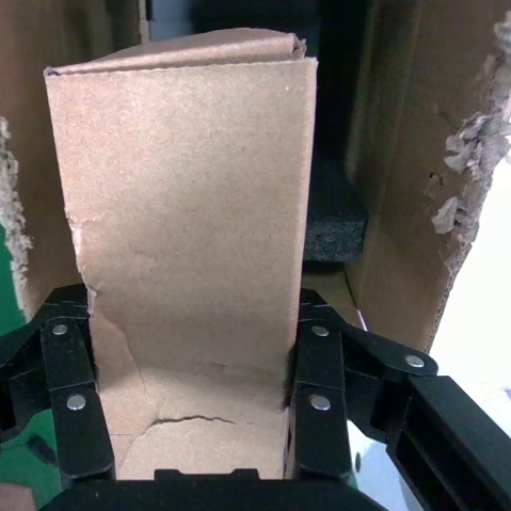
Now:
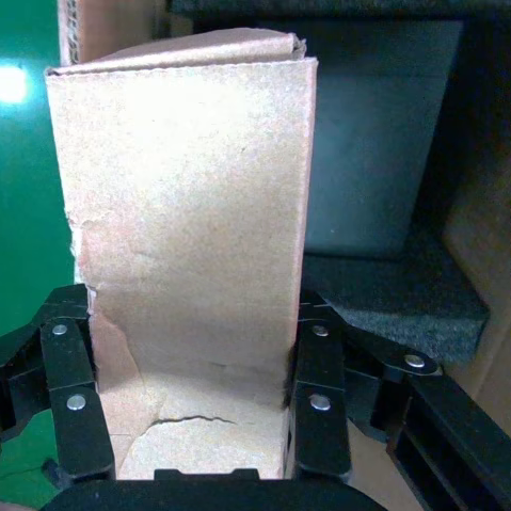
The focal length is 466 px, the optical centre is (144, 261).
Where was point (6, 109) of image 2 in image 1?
out of view
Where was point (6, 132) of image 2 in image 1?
out of view
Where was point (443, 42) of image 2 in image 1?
out of view
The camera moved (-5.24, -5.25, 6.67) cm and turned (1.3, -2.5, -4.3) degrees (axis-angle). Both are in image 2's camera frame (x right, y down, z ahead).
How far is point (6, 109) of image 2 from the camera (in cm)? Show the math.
In image 1: out of view, so can't triangulate
Estimated depth ≈ 107.8 cm
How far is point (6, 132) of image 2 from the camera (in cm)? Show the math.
In image 1: out of view, so can't triangulate
Estimated depth ≈ 110.9 cm
